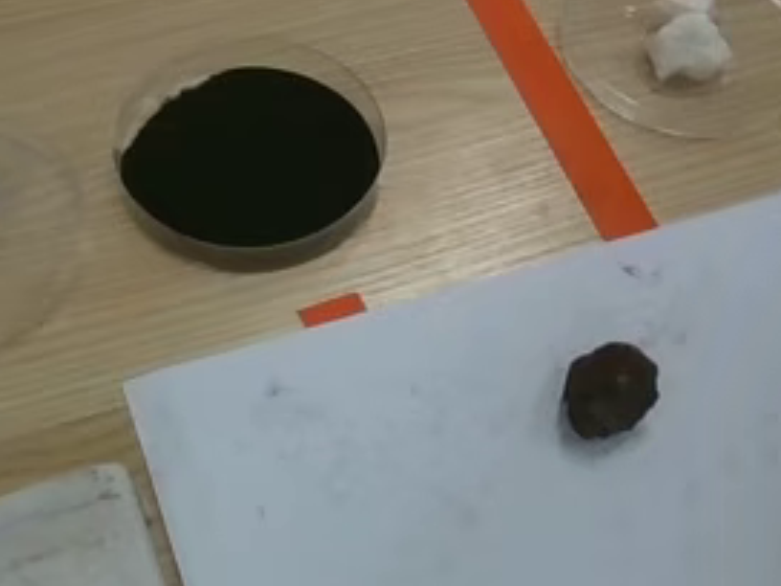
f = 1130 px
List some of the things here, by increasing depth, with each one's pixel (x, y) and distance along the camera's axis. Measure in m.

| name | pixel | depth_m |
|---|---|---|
| dark brown rock | [607, 389] | 0.318 |
| petri dish of black powder | [236, 156] | 0.375 |
| white rock | [690, 44] | 0.390 |

